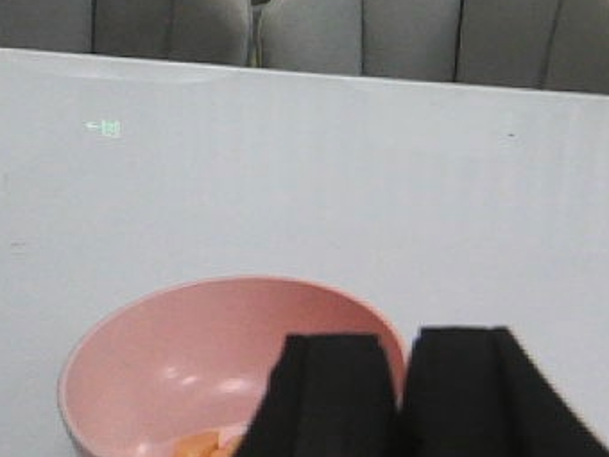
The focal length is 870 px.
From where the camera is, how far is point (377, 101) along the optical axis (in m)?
0.824

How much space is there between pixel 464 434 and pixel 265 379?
0.333 metres

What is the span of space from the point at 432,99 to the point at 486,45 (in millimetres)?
341

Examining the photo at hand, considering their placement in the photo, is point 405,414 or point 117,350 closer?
point 405,414

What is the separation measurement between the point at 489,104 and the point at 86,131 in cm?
36.4

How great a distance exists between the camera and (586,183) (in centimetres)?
66.0

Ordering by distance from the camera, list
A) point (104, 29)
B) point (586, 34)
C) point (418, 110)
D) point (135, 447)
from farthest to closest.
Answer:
point (104, 29) → point (586, 34) → point (418, 110) → point (135, 447)

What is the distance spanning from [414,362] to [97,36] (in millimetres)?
1207

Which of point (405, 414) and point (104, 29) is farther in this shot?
point (104, 29)

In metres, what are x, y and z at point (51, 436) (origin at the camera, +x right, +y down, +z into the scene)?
(-0.112, 0.092, 0.417)

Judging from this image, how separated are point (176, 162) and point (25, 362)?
25.8 cm

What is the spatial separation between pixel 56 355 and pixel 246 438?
1.311ft

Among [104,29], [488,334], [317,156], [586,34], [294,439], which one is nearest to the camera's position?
[294,439]

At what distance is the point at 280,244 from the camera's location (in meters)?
0.574

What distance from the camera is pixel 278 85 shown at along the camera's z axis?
2.838ft

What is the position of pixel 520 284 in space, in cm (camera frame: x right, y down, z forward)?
(13.2, 3.4, 53.1)

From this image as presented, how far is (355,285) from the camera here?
0.529 m

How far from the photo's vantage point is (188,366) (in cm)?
41.6

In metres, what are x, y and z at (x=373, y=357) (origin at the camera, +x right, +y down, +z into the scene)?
(0.008, 0.015, 0.107)

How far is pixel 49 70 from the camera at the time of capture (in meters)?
0.898

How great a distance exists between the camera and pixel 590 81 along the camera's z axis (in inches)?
40.57

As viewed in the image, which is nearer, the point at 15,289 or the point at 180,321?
the point at 180,321

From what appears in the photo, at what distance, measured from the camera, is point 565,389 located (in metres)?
0.440
